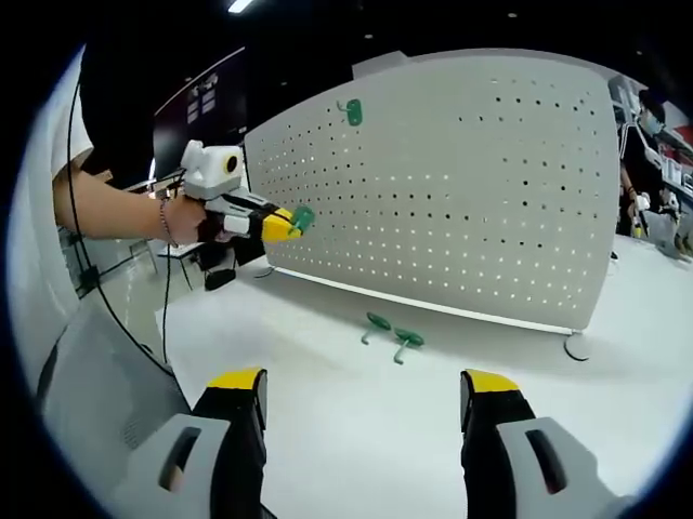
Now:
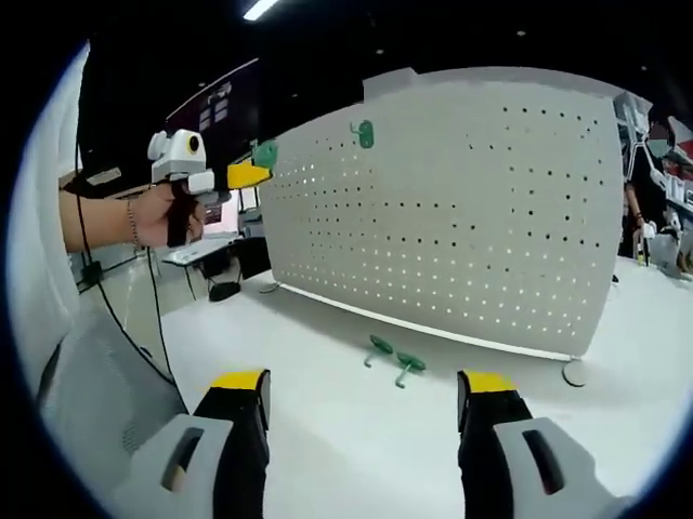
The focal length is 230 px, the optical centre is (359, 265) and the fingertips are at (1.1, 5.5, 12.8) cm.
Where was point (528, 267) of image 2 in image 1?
[526, 237]
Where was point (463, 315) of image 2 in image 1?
[461, 288]
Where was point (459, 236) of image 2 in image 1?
[453, 208]
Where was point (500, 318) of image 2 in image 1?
[499, 290]
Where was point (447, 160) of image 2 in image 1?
[438, 133]
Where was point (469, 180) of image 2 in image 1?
[460, 151]
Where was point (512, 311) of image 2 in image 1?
[511, 283]
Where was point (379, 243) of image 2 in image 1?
[372, 220]
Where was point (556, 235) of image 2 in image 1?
[552, 205]
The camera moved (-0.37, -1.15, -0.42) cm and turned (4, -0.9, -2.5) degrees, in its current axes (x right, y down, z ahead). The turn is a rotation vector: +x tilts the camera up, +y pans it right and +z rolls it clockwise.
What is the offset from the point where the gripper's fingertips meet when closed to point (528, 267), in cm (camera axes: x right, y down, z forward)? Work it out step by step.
In image 1: (526, 237)
Lens distortion: too large to triangulate
Depth ≈ 23.7 cm
Right of the camera ≈ 21.7 cm
Down from the camera ≈ 0.2 cm
From the fingertips = (right, down, depth) − fingertips = (21.7, 0.2, 23.7) − (1.1, 5.5, 12.8) = (20.6, -5.3, 10.9) cm
Would the fingertips close on that exact spot? no
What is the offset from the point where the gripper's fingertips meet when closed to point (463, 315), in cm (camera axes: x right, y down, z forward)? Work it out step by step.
In image 1: (461, 288)
Lens distortion: small
With the camera's turn undone = (461, 288) rotated by (-4, 0.9, 2.5) degrees = (465, 309)
Disparity in y = 309 − 315 = -6 px, too small to triangulate
Depth ≈ 31.5 cm
Right of the camera ≈ 15.7 cm
Down from the camera ≈ 7.5 cm
From the fingertips = (right, down, depth) − fingertips = (15.7, 7.5, 31.5) − (1.1, 5.5, 12.8) = (14.6, 2.0, 18.7) cm
Would the fingertips close on that exact spot? no
